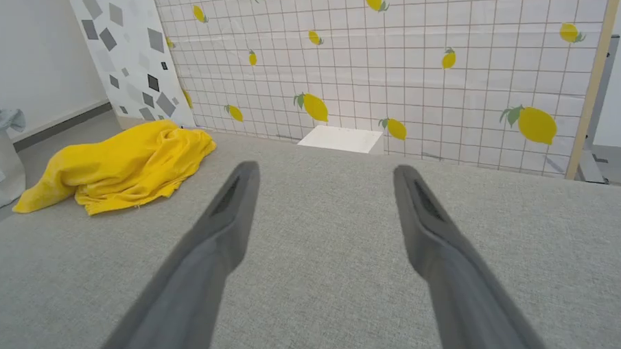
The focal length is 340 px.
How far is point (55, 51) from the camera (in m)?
1.648
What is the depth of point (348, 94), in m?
0.959
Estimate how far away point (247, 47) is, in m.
1.050
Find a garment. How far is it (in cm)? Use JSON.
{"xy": [123, 171], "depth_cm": 40.0}
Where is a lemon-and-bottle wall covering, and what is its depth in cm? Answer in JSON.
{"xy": [391, 14], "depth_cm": 80.6}
